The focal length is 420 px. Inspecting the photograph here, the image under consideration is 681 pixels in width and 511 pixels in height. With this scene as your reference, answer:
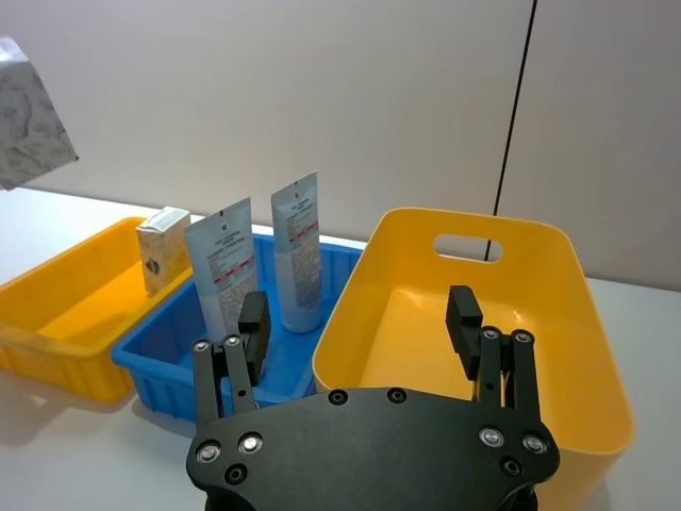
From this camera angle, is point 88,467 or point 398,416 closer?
point 398,416

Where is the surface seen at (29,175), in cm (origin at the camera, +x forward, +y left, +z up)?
(32.8, 24.8, 6.3)

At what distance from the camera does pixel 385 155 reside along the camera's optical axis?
0.605m

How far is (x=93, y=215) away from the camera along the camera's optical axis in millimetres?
744

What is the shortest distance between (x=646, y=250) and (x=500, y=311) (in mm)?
301

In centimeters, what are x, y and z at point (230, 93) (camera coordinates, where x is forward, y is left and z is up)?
(62.8, 16.9, 24.3)

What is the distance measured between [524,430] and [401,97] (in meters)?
0.520

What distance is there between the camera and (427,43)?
0.520 metres

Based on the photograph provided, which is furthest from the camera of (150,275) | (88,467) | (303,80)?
(303,80)

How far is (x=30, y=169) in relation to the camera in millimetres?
326

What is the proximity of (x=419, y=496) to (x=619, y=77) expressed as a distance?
1.821 feet

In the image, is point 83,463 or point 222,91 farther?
point 222,91

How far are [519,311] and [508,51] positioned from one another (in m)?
0.314

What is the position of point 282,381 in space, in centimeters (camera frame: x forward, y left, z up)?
(40.9, 5.9, -12.5)

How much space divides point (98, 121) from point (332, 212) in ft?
1.457

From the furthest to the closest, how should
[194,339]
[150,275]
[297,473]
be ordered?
[150,275] > [194,339] > [297,473]

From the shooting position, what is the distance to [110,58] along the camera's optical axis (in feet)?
2.157

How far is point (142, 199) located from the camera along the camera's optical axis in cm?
78.2

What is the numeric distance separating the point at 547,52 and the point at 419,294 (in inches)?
12.84

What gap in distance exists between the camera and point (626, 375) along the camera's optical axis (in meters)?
0.433

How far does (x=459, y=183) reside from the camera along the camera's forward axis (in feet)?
1.949

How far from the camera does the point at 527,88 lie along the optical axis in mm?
513
